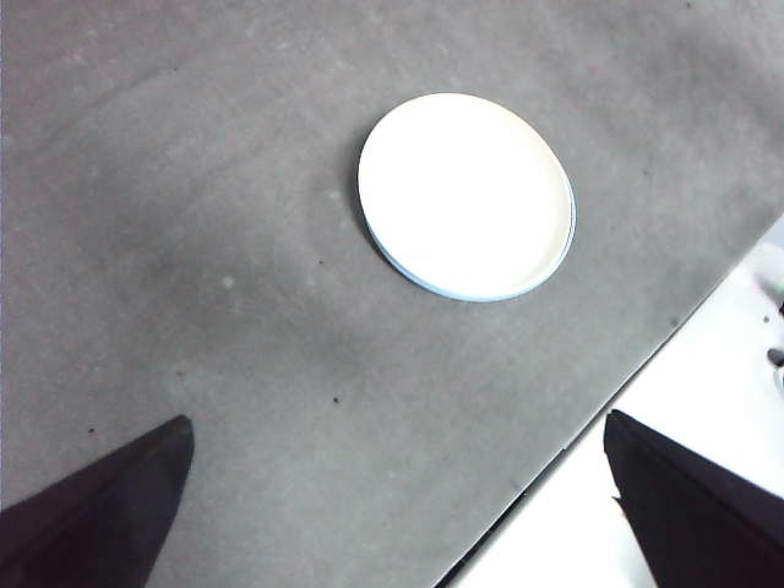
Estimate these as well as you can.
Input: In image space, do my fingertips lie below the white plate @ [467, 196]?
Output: yes
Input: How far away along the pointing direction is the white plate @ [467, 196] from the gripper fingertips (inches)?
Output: 16.6
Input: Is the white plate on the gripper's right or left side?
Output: right
